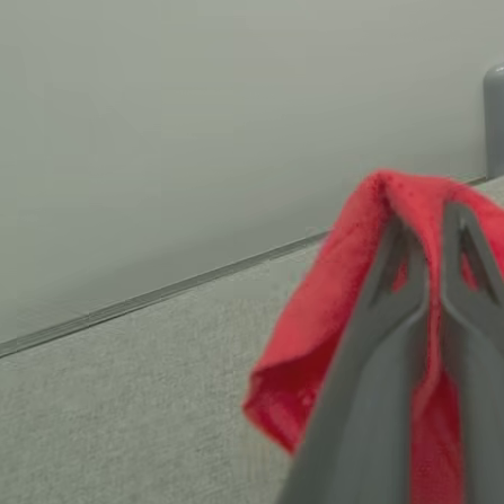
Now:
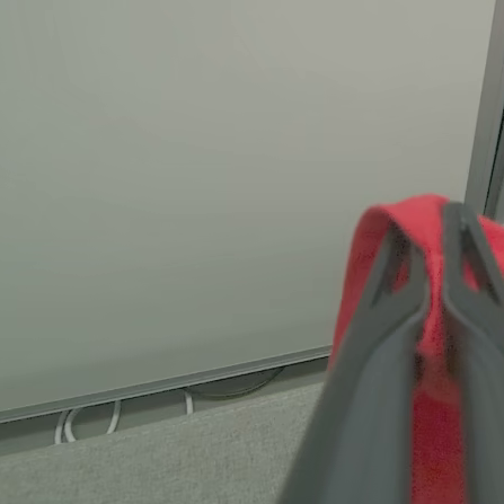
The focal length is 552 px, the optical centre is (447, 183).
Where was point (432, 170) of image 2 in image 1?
[462, 2]
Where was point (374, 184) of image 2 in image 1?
[401, 28]
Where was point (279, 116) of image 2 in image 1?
out of view
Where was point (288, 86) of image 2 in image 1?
out of view
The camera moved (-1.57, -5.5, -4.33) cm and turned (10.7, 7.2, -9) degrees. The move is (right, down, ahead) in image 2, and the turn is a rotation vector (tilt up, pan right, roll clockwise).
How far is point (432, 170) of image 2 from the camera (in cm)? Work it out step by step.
In image 1: (462, 2)
Lens distortion: small
With the camera's turn undone = (462, 2) rotated by (-10.7, -7.2, 9) degrees = (413, 109)
Disparity in y = 109 - 170 = -61 px
Pixels from centre = 109 - 183 = -74 px
Depth = (focal length * move down - pixels from centre * move ahead) / disparity = (552 * (-5.5) - (-74) * (-4.33)) / (-61) = (-3036 - 320.42) / (-61) = -3356.42 / (-61) = 55.0 cm
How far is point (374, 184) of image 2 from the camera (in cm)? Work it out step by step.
In image 1: (401, 28)
Lens distortion: small
With the camera's turn undone = (401, 28) rotated by (-10.7, -7.2, 9) degrees = (350, 123)
Disparity in y = 123 - 184 = -61 px
Pixels from centre = 123 - 183 = -60 px
Depth = (focal length * move down - pixels from centre * move ahead) / disparity = (552 * (-5.5) - (-60) * (-4.33)) / (-61) = (-3036 - 259.8) / (-61) = -3295.8 / (-61) = 54.0 cm
